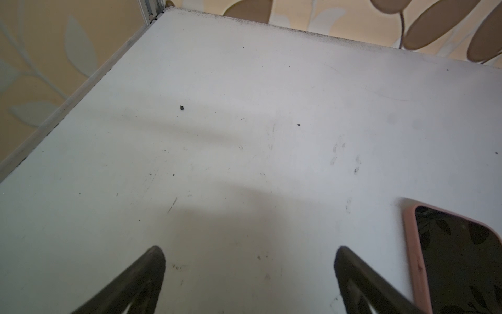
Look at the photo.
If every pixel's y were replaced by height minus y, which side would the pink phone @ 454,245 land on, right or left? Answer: right
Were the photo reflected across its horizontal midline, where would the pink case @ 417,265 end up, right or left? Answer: right
